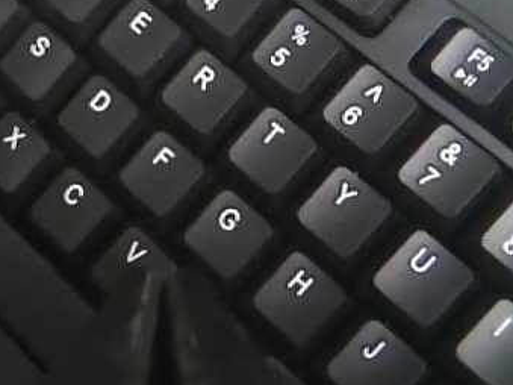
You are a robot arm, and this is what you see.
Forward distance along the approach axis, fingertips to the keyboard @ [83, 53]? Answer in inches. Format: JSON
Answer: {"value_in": 2.6}
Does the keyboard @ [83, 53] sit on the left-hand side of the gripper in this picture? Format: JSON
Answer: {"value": true}
